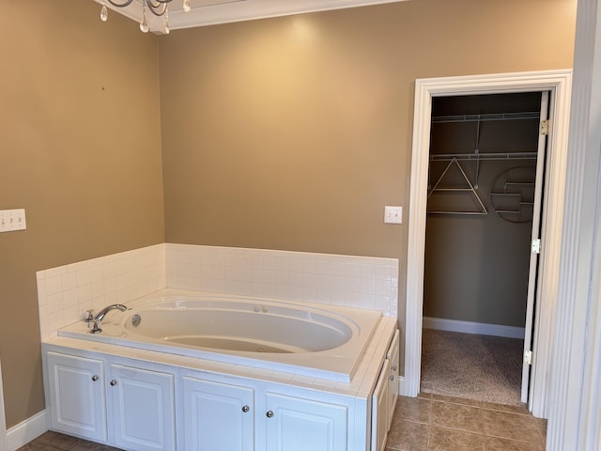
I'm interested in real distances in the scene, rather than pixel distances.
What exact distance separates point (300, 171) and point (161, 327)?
5.17ft

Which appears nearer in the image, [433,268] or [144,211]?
[144,211]

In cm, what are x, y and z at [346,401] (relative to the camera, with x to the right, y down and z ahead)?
(21, 79, 175)

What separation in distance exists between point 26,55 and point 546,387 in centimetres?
367

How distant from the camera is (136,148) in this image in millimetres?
3000

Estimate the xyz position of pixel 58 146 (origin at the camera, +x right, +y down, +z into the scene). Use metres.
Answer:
(-1.46, -0.48, 2.38)

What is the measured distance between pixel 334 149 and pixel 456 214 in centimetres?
176

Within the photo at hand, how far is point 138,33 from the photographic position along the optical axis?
2957 millimetres

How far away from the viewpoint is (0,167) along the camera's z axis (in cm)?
206

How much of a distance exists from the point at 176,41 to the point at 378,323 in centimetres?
264

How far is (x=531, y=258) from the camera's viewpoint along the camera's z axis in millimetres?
2580

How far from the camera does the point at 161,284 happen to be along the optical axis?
131 inches

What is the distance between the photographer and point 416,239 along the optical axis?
2682 mm

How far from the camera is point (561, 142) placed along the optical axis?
2338 millimetres

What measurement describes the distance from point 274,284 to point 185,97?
1.65m

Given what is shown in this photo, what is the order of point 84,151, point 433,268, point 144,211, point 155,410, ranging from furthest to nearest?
point 433,268, point 144,211, point 84,151, point 155,410

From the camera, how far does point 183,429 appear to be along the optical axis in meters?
2.05

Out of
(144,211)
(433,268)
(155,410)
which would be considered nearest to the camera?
(155,410)

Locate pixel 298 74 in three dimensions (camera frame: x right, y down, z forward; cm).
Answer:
(-2, -109, 284)

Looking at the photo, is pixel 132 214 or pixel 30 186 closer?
pixel 30 186

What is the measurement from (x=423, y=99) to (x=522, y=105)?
166cm

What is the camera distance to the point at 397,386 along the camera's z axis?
2.68 meters

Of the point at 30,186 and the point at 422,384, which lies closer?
the point at 30,186
